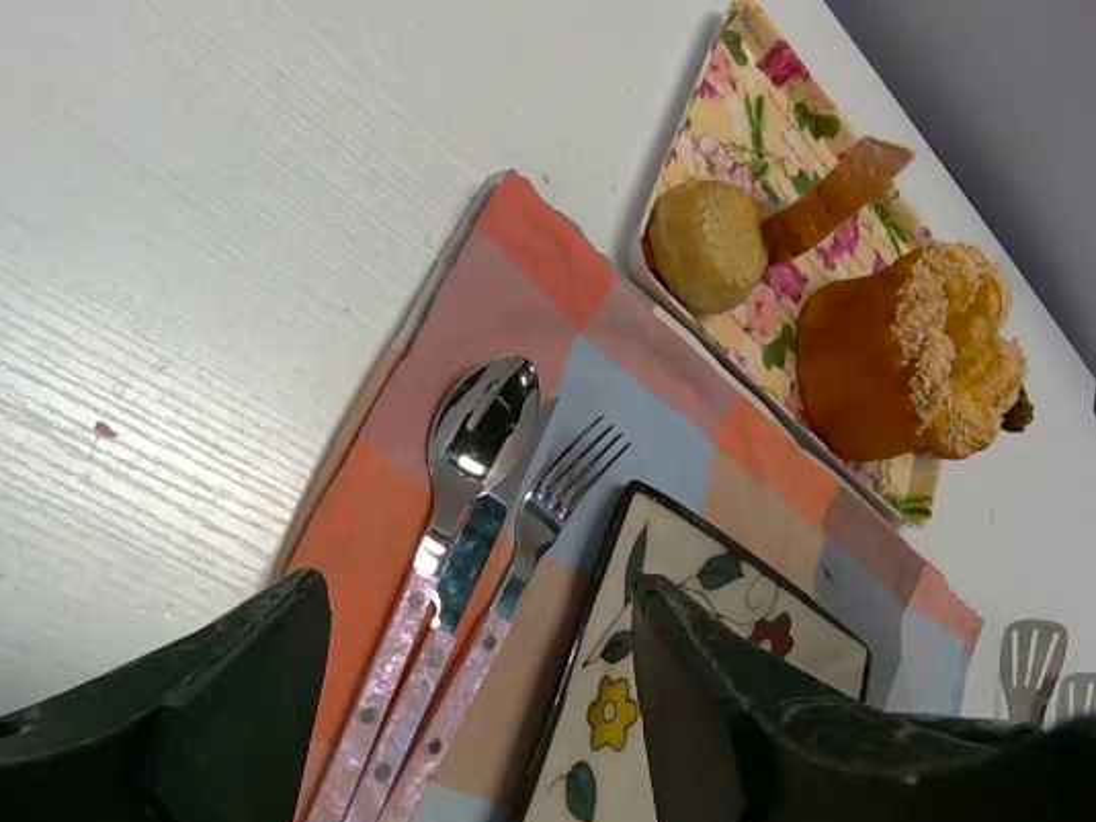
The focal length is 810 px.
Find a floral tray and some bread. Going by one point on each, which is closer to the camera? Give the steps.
Floral tray: at (752, 105), depth: about 48.0 cm
Bread: at (902, 351), depth: about 42.3 cm
Depths: 42.3 < 48.0
Answer: bread
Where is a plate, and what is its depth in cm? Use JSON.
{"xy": [584, 788], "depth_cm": 34.8}
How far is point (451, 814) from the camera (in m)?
0.319
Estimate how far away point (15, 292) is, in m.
0.248
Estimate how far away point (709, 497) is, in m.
0.423
